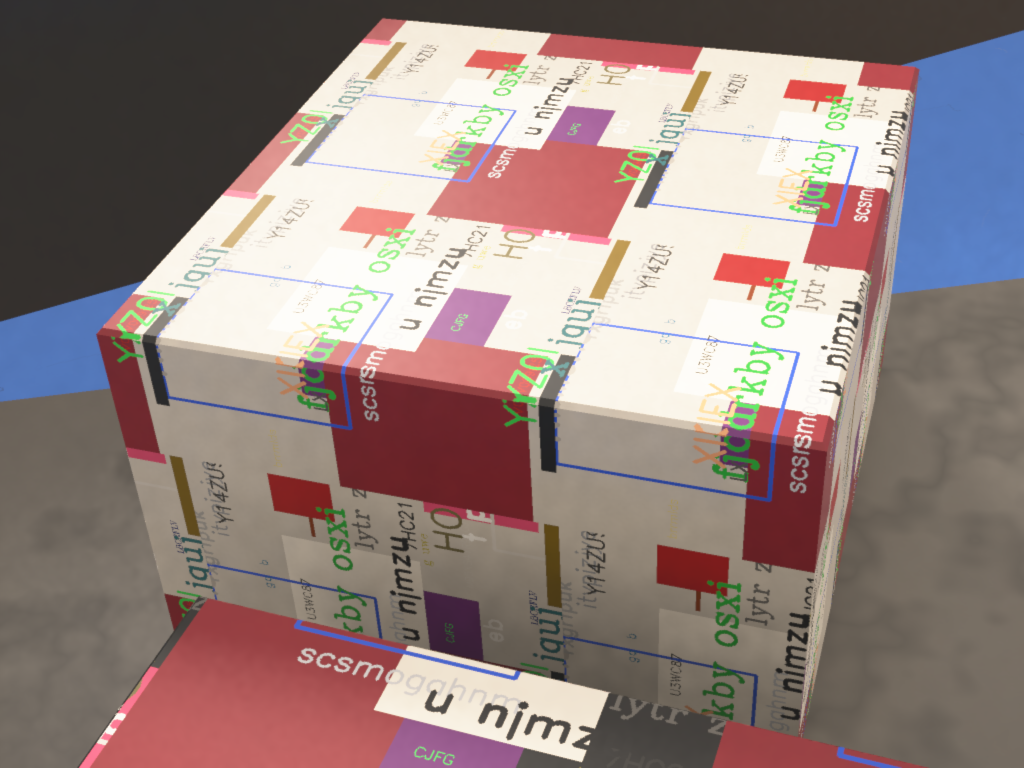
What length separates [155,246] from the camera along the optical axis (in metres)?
0.566

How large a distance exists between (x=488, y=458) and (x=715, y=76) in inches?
4.13

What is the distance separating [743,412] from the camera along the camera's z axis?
0.205 m

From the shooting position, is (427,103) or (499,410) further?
(427,103)

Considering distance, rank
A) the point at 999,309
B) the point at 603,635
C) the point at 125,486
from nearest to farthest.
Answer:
the point at 603,635 → the point at 125,486 → the point at 999,309

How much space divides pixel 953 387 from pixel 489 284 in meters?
0.132

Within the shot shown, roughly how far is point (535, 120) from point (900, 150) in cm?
6.5

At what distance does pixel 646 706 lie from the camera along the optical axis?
19.9 centimetres

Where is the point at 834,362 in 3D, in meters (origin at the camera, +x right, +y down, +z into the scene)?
(0.045, -0.003, 0.213)

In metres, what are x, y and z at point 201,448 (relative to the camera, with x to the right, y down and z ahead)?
(-0.049, 0.010, 0.237)

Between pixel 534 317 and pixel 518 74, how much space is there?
82 mm

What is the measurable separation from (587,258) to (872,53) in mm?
477

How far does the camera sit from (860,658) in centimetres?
26.2

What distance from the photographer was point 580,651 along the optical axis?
23.8 centimetres

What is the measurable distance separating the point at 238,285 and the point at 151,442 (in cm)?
2.9

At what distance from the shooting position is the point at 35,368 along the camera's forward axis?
13.51 inches

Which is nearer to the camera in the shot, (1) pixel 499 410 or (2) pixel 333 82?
(1) pixel 499 410

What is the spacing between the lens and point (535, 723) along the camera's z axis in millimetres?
197

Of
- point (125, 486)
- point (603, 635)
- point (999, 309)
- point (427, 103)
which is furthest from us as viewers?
point (999, 309)

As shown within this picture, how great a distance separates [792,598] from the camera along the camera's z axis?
0.217 metres

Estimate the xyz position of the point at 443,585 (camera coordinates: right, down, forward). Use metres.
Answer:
(-0.011, 0.032, 0.239)

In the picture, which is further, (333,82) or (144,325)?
(333,82)

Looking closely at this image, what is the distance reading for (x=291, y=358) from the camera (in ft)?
0.723
